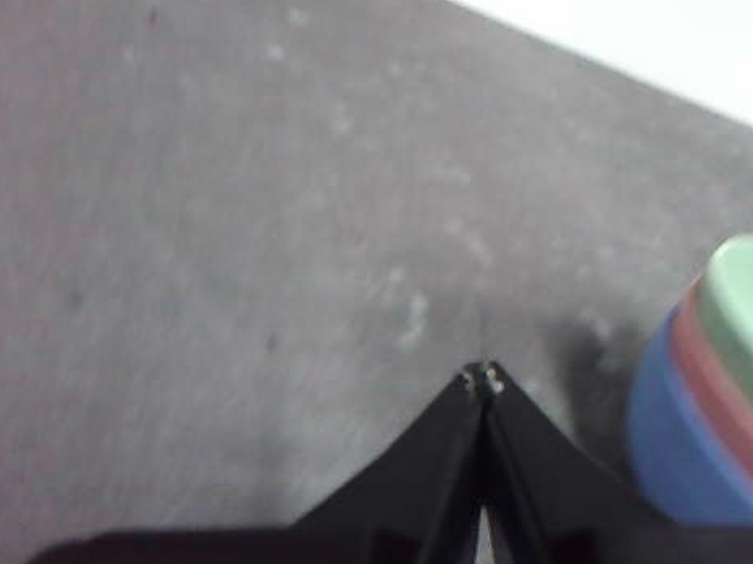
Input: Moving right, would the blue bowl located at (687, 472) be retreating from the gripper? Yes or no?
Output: yes
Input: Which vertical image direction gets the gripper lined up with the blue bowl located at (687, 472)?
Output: down
